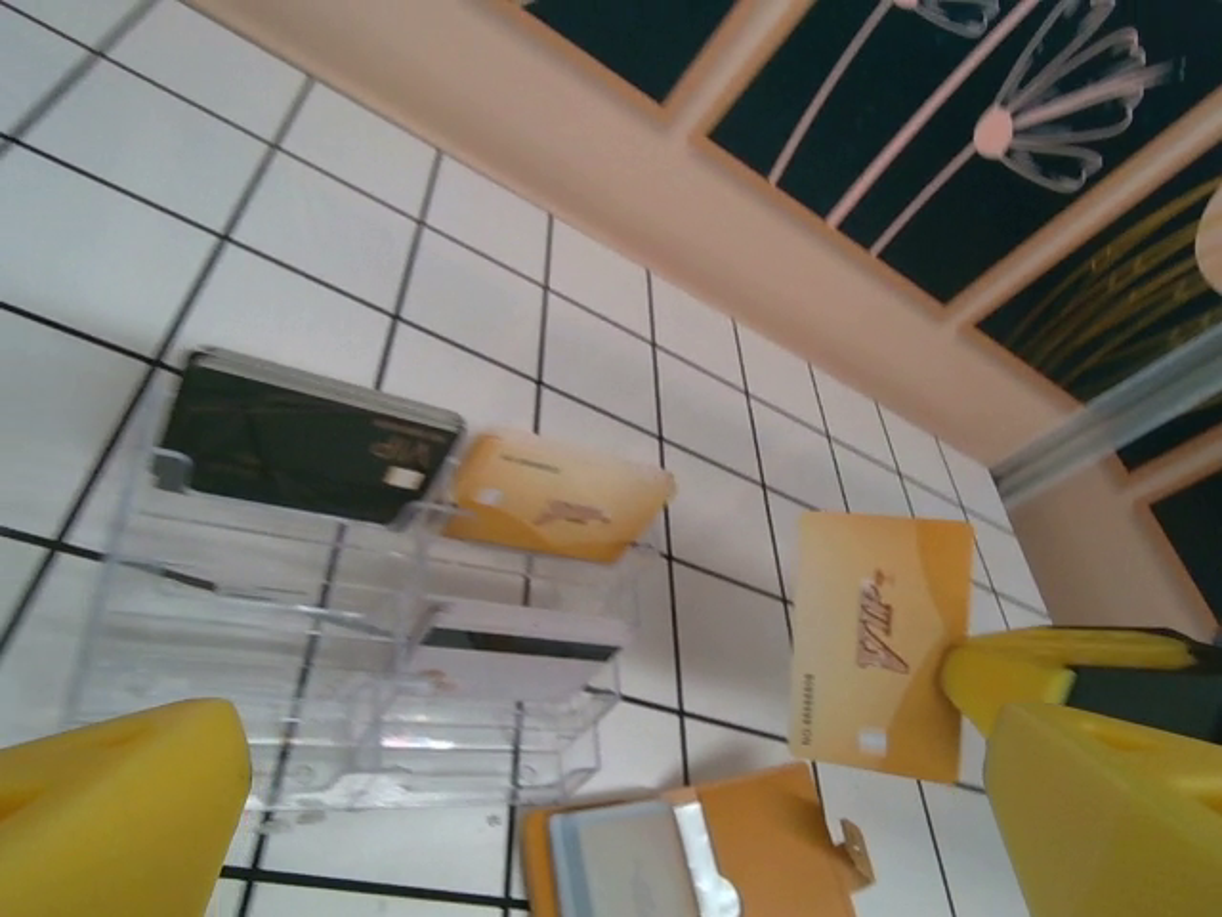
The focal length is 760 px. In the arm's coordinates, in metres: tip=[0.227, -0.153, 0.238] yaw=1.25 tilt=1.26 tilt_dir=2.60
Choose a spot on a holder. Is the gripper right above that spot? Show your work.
Holder: at (764, 841)
Where the gripper would land: below the image
Gap right in the image ≈ 0.230 m
Gap up in the image ≈ 0.068 m
Image right, in the arm's axes = (cos(yaw), sin(yaw)) = (cos(1.25), sin(1.25)) = (0.315, 0.949)
Image up, in the arm's axes = (-sin(yaw), cos(yaw)) = (-0.949, 0.315)
Move = gap right × image right + gap up × image up = 0.230 × (0.315, 0.949) + 0.068 × (-0.949, 0.315) = (0.008, 0.240) m
New position = tip + move = (0.227, -0.153) + (0.008, 0.240) = (0.235, 0.087) m
Distance to move = √(0.008² + 0.240²) = 0.240 m
Lined up (within 0.02 m)? 0.240 ≥ 0.02, so no
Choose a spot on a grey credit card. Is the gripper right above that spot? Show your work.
Grey credit card: at (631, 864)
Where the gripper would land: below the image
Gap right in the image ≈ 0.163 m
Gap up in the image ≈ 0.052 m
Image right, in the arm's axes = (cos(yaw), sin(yaw)) = (cos(1.25), sin(1.25)) = (0.315, 0.949)
Image up, in the arm's axes = (-sin(yaw), cos(yaw)) = (-0.949, 0.315)
Move = gap right × image right + gap up × image up = 0.163 × (0.315, 0.949) + 0.052 × (-0.949, 0.315) = (0.002, 0.171) m
New position = tip + move = (0.227, -0.153) + (0.002, 0.171) = (0.229, 0.018) m
Distance to move = √(0.002² + 0.171²) = 0.171 m
Lined up (within 0.02 m)? 0.171 ≥ 0.02, so no
